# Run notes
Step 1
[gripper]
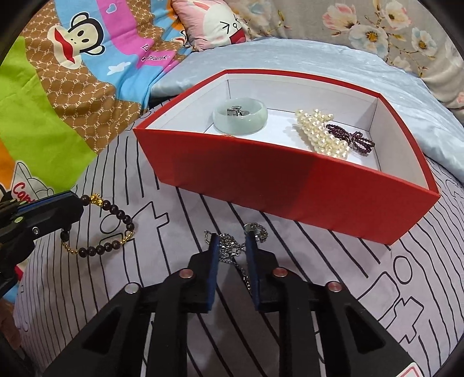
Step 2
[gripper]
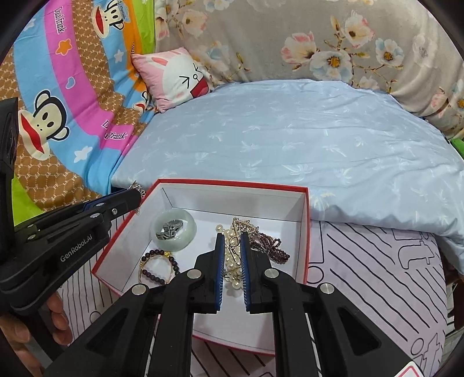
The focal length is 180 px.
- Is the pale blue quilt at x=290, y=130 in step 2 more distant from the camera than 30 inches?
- No.
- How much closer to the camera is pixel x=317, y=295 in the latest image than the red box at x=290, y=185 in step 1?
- 1.7 inches.
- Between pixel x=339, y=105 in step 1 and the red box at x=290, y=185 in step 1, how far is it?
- 7.2 inches.
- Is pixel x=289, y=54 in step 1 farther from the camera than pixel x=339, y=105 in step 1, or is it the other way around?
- Pixel x=289, y=54 in step 1.
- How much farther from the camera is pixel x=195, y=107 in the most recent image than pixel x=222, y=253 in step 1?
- 20.9 inches.
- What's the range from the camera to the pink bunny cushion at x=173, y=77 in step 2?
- 26.4 inches.
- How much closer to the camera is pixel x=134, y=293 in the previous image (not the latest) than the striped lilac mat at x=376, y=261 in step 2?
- 4.2 inches.
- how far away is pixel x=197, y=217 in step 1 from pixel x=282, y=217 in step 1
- 2.7 inches.
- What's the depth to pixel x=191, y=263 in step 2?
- 8.9 inches.
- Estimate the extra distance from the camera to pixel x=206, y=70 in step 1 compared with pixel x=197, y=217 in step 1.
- 6.9 inches.
